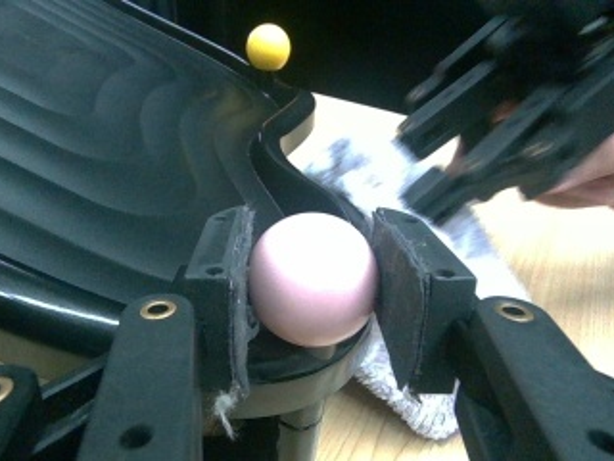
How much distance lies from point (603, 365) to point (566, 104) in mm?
179

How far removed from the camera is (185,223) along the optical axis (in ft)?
0.556

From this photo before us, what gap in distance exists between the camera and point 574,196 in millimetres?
219

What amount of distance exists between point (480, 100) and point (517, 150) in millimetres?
44

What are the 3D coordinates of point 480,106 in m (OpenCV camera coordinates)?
(0.081, -0.058, 0.202)

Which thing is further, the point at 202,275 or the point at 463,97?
the point at 463,97

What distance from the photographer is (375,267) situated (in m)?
0.097

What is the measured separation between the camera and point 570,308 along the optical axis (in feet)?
0.975

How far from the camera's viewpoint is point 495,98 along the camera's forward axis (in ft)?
0.658

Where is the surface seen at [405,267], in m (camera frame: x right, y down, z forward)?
(0.018, 0.007, 0.081)

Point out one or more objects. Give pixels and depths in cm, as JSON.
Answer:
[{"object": "pink knob", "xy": [311, 279], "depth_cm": 8.9}]

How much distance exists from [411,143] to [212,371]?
15.7 centimetres

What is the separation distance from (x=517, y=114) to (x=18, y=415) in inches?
7.27

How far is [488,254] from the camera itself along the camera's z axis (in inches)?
7.50

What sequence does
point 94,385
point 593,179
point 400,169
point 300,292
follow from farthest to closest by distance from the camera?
point 593,179 > point 400,169 > point 300,292 > point 94,385

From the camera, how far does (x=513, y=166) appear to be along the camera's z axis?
16.8cm

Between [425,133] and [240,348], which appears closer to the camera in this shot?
[240,348]

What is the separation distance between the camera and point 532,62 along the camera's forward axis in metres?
0.182
